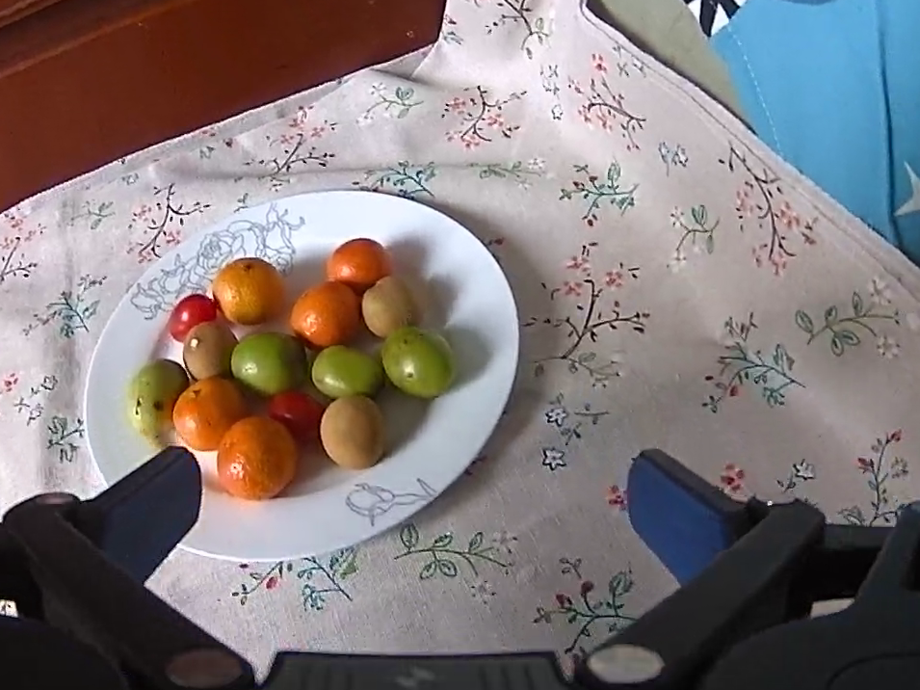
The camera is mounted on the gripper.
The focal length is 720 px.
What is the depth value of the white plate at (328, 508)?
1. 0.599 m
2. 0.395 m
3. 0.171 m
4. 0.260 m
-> 4.
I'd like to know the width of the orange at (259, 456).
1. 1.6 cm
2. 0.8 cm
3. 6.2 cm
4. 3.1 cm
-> 4.
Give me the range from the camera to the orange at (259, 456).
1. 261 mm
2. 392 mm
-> 1.
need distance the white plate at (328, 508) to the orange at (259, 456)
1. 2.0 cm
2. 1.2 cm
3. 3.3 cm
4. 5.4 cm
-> 3.
